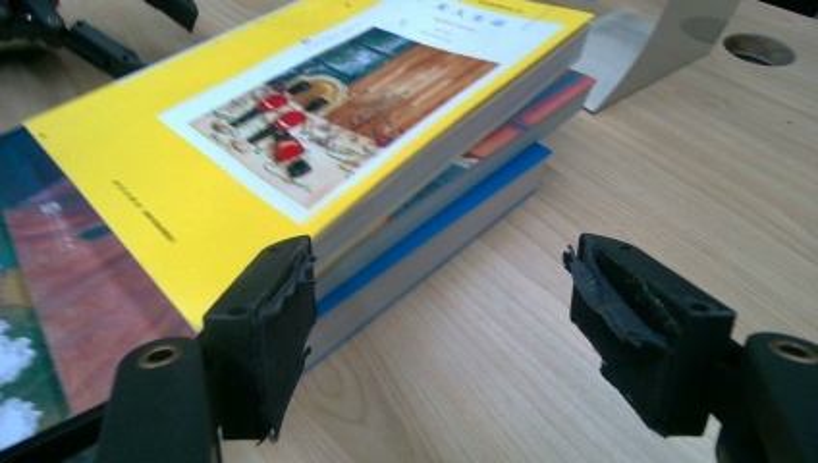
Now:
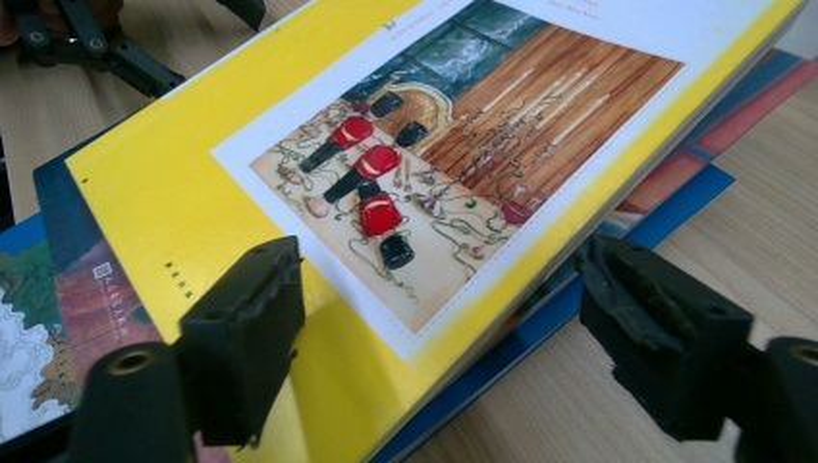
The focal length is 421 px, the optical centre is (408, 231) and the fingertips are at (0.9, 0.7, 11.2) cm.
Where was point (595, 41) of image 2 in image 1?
[447, 53]
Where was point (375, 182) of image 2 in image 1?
[286, 131]
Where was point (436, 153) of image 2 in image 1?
[333, 114]
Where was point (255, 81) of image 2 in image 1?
[196, 73]
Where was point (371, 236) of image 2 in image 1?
[281, 161]
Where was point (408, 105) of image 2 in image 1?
[315, 88]
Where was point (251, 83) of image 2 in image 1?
[193, 74]
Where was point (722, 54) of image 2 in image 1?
[523, 59]
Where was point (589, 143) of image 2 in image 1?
[435, 104]
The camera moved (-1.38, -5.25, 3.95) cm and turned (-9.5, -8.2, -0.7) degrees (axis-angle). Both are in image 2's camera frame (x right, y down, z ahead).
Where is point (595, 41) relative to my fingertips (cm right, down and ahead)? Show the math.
Match in image 1: (447, 53)
Lens distortion: small
Without the rotation = (447, 53) rotated by (9.5, 8.2, 0.7) degrees = (519, -42)
Parallax in y = -42 - 41 = -83 px
Pixels from centre = -42 - 231 = -273 px
Depth = (focal length * move down - pixels from centre * move ahead) / parallax = (421 * (-5.25) - (-273) * 3.95) / (-83) = (-2210.25 - (-1078.35)) / (-83) = -1131.9 / (-83) = 13.6 cm
Right of the camera = (x - centre x) * depth / focal length = (595 - 408) * 13.6 / 421 = 6.0 cm
Down from the camera = (y - centre y) * depth / focal length = (41 - 231) * 13.6 / 421 = -6.1 cm
Offset = (right, down, depth) - fingertips = (6.0, -6.1, 13.6) - (0.9, 0.7, 11.2) = (5.1, -6.8, 2.4) cm
Between the fingers? no
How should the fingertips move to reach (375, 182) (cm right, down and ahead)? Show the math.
Match in image 1: (286, 131)
Lens distortion: small
Without the rotation = (286, 131) rotated by (9.5, 8.2, 0.7) degrees = (346, 57)
Parallax in y = 57 - 182 = -125 px
Pixels from centre = 57 - 231 = -174 px
Depth = (focal length * move down - pixels from centre * move ahead) / parallax = (421 * (-5.25) - (-174) * 3.95) / (-125) = (-2210.25 - (-687.3)) / (-125) = -1522.95 / (-125) = 12.2 cm
Right of the camera = (x - centre x) * depth / focal length = (375 - 408) * 12.2 / 421 = -1.0 cm
Down from the camera = (y - centre y) * depth / focal length = (182 - 231) * 12.2 / 421 = -1.4 cm
Offset = (right, down, depth) - fingertips = (-1.0, -1.4, 12.2) - (0.9, 0.7, 11.2) = (-1.9, -2.1, 1.0) cm
Between the fingers? no
